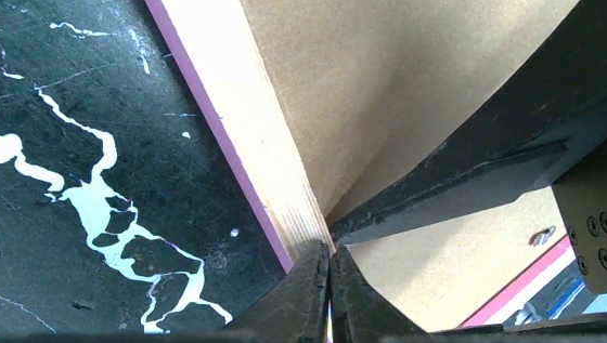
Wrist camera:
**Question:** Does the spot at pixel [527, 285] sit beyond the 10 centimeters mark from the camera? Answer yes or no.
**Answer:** yes

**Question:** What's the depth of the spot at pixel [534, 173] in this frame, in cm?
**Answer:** around 12.5 centimeters

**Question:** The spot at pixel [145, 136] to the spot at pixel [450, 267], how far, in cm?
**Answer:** around 15.1 centimeters

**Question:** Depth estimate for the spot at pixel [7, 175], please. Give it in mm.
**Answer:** around 114 millimeters

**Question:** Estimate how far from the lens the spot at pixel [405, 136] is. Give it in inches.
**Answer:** around 6.3 inches

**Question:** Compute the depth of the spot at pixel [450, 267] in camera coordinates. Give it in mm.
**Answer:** around 214 millimeters

